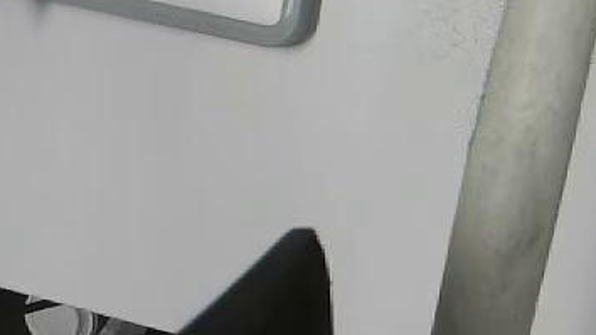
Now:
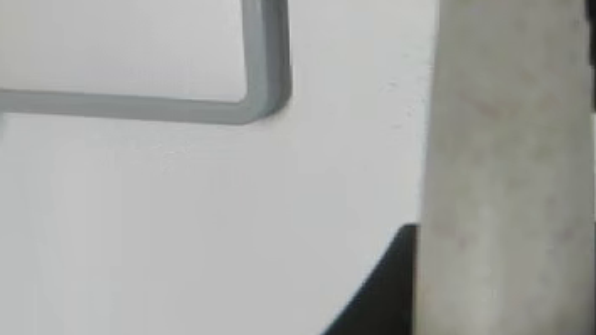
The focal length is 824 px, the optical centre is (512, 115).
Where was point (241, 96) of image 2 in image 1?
[273, 21]
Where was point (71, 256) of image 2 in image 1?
[82, 147]
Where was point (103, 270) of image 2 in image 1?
[110, 164]
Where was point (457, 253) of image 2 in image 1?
moved
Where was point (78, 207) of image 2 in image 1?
[99, 102]
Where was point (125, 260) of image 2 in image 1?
[132, 157]
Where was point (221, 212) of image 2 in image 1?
[231, 126]
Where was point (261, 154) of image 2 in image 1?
[279, 78]
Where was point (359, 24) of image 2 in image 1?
out of view
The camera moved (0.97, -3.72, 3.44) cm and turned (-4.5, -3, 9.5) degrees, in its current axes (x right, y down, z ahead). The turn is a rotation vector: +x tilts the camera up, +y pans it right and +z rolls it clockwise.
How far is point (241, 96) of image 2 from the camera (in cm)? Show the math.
In image 1: (273, 21)
Lens distortion: small
With the camera's turn undone = (273, 21) rotated by (4.5, 3, -9.5) degrees = (299, -6)
Disparity in y = -6 - 96 = -102 px
Pixels from centre = -6 - 115 = -121 px
Depth = (focal length · move down - pixels from centre · move ahead) / disparity = (824 · (-3.72) - (-121) · 3.44) / (-102) = (-3065.28 - (-416.24)) / (-102) = -2649.04 / (-102) = 26.0 cm
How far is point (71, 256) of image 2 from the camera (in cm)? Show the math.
In image 1: (82, 147)
Lens distortion: small
With the camera's turn undone = (82, 147) rotated by (4.5, 3, -9.5) degrees = (142, 148)
Disparity in y = 148 - 256 = -108 px
Pixels from centre = 148 - 115 = 33 px
Depth = (focal length · move down - pixels from centre · move ahead) / disparity = (824 · (-3.72) - 33 · 3.44) / (-108) = (-3065.28 - 113.52) / (-108) = -3178.8 / (-108) = 29.4 cm
